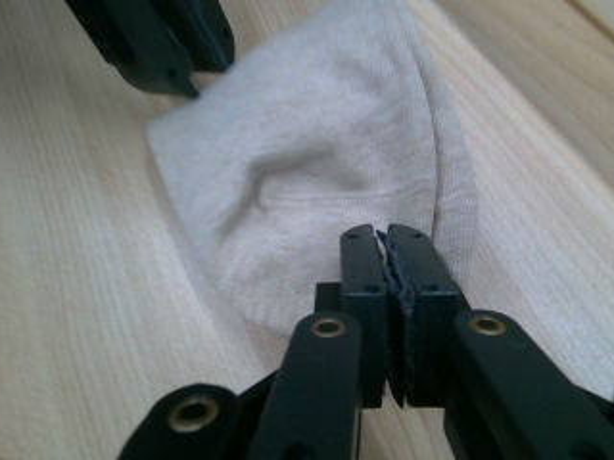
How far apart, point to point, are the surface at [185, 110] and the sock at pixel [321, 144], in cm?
approximately 4.9 cm

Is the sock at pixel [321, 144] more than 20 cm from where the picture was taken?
nope

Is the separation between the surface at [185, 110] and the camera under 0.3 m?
yep

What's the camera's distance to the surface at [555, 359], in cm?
approximately 10.7 cm

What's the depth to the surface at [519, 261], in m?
approximately 0.119 m

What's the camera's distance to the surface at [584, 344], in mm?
approximately 107 mm

